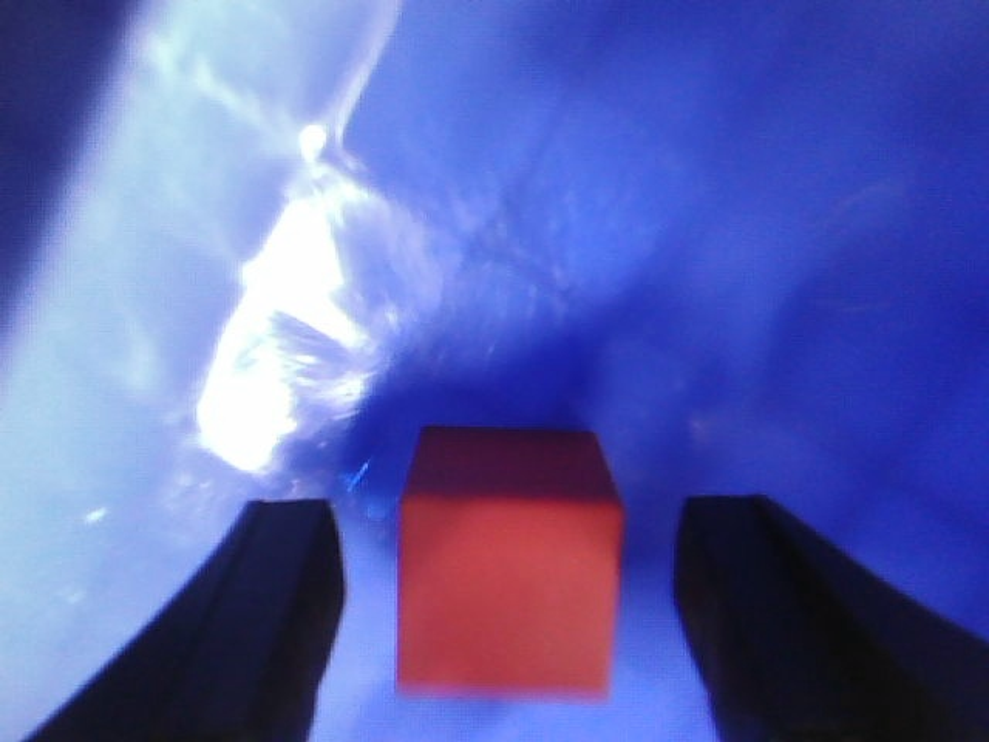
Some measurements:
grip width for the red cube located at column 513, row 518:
3.5 centimeters
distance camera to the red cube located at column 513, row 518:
12.0 centimeters
